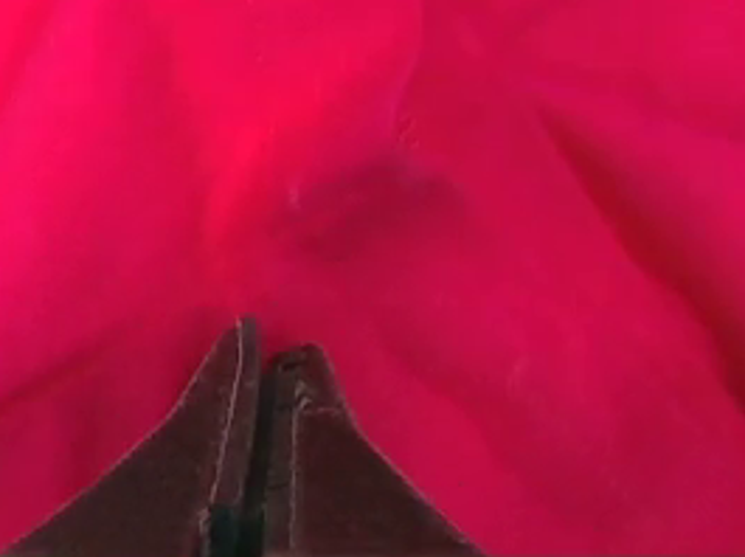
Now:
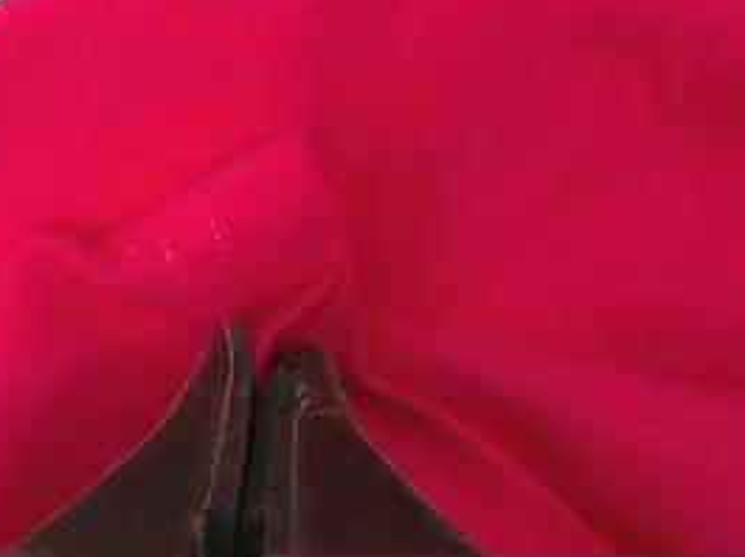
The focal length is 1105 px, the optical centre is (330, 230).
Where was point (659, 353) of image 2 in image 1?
[687, 105]
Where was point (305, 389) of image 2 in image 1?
on the gripper
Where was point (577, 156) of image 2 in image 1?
out of view
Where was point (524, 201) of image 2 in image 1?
out of view
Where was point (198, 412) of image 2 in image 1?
on the gripper
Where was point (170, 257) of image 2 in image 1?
out of view
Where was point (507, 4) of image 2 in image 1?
out of view
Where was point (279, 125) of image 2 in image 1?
out of view
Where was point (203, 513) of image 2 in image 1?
on the gripper
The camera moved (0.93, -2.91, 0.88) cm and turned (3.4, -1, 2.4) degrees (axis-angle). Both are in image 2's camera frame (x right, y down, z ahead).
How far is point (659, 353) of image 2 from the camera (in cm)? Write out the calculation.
Same point in image 1: (687, 105)
Lens distortion: small
With the camera's turn undone = (687, 105) rotated by (-3.4, 1, -2.4) degrees = (702, 155)
Shift in y = 155 - 353 = -198 px
Pixels from centre = 155 - 230 = -75 px
Depth = (focal length · move down - pixels from centre · move ahead) / shift = (1105 · (-2.91) - (-75) · 0.88) / (-198) = (-3215.55 - (-66)) / (-198) = -3149.55 / (-198) = 15.9 cm
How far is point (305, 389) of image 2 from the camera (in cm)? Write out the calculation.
Same point in image 1: it moves with the camera, so can't triangulate
Depth by eye ≈ 11.9 cm
